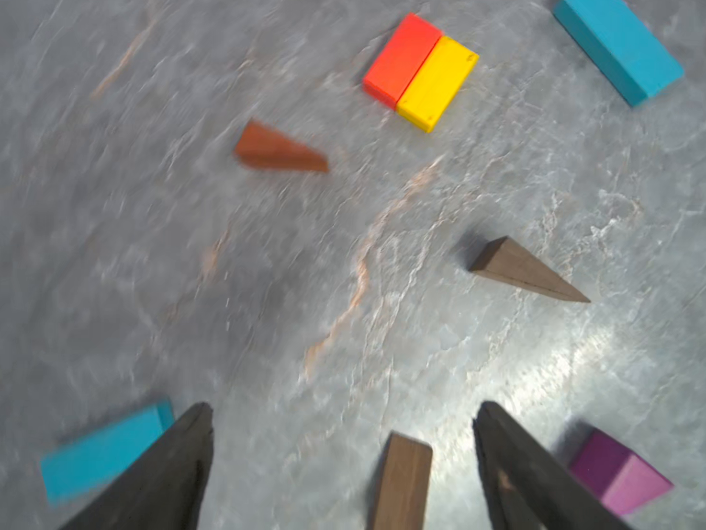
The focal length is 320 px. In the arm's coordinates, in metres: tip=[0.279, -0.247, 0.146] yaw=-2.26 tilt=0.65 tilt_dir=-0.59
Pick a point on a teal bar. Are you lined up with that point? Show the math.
Teal bar: at (104, 453)
Where the gripper would land if lowered vertically: (353, 350)
Error right in the picture ~ -0.169 m
Error up in the picture ~ -0.060 m
Picture right, in the arm's axes = (cos(yaw), sin(yaw)) = (cos(-2.26), sin(-2.26)) = (-0.636, -0.772)
Picture up, in the arm's axes = (-sin(yaw), cos(yaw)) = (0.772, -0.636)
Move = error right * picture right + error up * picture up = -0.169 * (-0.636, -0.772) + (-0.060) * (0.772, -0.636) = (0.061, 0.169) m
New position = tip + move = (0.279, -0.247) + (0.061, 0.169) = (0.340, -0.078) m
Distance to move = sqrt(0.061**2 + 0.169**2) = 0.180 m
Lined up (within 0.02 m)? 0.180 >= 0.02, so no
